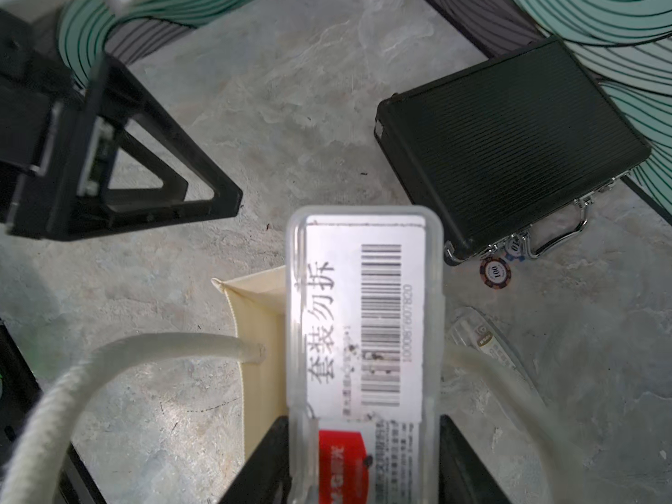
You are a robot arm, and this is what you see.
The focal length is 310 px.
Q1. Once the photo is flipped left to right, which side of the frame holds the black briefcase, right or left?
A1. Left

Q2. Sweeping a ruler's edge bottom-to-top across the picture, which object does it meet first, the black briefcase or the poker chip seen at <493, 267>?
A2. The poker chip

